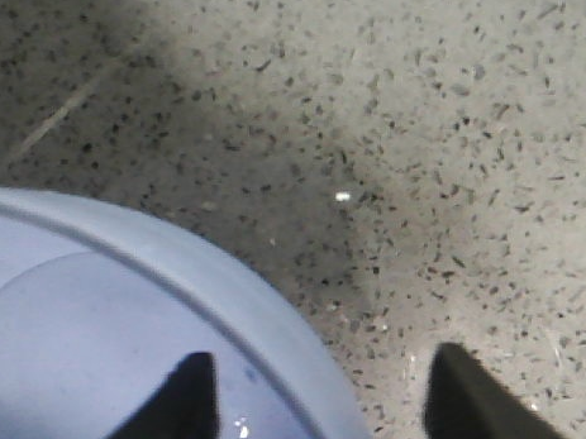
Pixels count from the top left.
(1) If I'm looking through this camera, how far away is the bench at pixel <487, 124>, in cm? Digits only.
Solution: 14.5
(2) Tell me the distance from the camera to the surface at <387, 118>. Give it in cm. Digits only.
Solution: 15.1
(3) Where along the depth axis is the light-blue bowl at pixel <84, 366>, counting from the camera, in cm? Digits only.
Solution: 17.0
